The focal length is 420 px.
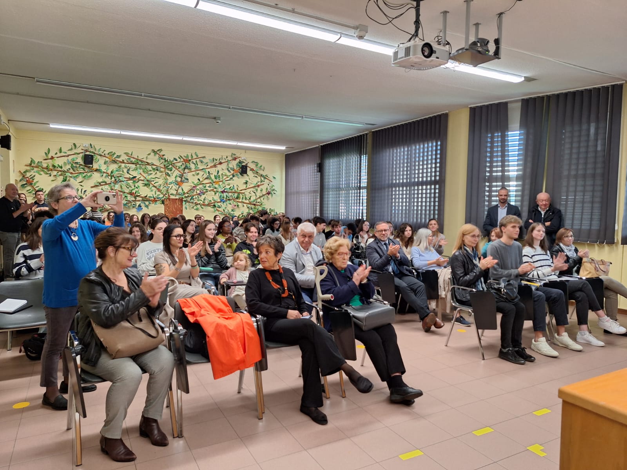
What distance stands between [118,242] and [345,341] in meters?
1.70

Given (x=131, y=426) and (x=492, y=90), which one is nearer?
(x=131, y=426)

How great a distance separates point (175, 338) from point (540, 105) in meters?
6.34

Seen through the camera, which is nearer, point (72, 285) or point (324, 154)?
point (72, 285)

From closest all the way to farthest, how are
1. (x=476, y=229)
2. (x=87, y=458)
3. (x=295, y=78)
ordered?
1. (x=87, y=458)
2. (x=476, y=229)
3. (x=295, y=78)

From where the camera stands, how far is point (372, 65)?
5.27m

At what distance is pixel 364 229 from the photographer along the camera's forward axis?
8.28 metres

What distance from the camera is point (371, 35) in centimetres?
442

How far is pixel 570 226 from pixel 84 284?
6.31m

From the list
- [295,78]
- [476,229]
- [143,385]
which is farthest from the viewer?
[295,78]

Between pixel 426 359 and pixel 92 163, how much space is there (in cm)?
1000

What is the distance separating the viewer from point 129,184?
1127 cm

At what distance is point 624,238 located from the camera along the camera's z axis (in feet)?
18.6

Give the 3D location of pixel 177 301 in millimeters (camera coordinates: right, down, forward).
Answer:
(-946, 465, 2932)

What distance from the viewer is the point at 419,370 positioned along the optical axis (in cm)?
372

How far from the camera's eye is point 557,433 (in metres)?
2.63

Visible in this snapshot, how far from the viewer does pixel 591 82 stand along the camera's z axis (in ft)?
18.9

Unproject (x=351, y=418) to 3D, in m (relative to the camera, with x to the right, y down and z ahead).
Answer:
(0.26, 1.23, 2.83)

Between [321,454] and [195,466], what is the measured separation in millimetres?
694

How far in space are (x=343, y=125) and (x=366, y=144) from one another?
1.01m

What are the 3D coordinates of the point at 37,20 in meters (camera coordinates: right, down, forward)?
(-2.70, -2.10, 4.11)

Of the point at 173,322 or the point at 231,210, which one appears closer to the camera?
the point at 173,322

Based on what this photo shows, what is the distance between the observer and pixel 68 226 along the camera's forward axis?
2811 millimetres
